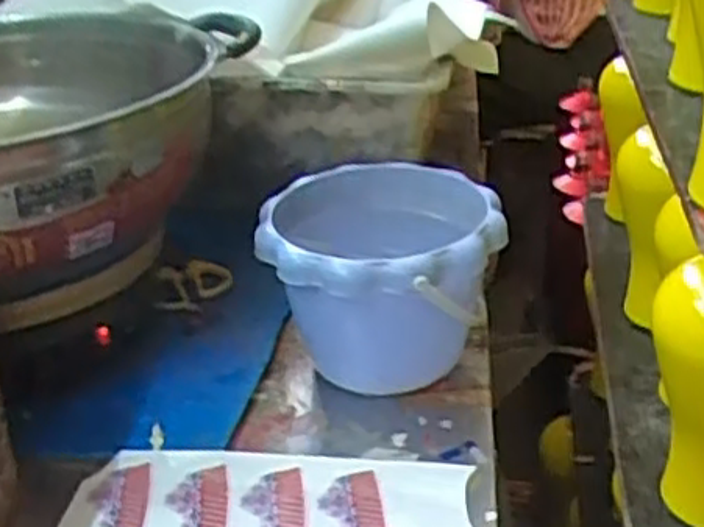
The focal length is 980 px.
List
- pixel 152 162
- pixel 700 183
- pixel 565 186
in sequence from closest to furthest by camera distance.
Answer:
pixel 700 183 < pixel 152 162 < pixel 565 186

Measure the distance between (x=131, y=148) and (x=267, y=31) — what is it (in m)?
0.716

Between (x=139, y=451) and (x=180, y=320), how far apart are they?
15.2cm

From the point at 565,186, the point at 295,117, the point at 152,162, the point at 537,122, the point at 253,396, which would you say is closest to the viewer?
the point at 152,162

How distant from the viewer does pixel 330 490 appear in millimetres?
570

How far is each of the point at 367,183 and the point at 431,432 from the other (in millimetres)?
189

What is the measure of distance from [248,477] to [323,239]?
0.189 m

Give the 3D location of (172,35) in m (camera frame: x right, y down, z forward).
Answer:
(-0.131, -0.167, 0.720)

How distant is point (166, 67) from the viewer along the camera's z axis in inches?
27.69

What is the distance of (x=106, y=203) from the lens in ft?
1.886

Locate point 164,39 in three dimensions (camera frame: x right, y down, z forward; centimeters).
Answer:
(-13.6, -16.3, 71.6)

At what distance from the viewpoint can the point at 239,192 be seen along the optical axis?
823mm

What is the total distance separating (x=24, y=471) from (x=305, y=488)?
17.0cm

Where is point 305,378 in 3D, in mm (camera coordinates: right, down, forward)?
(-33, 80, 683)

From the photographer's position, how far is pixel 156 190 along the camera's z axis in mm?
626

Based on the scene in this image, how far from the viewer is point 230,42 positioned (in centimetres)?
73.3

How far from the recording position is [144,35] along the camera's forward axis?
2.362ft

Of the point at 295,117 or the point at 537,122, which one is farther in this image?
the point at 537,122

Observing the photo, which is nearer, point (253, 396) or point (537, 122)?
point (253, 396)

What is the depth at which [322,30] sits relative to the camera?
0.950 metres

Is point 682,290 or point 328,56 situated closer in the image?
point 682,290

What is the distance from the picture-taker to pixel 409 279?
571 mm

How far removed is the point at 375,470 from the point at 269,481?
0.063 m
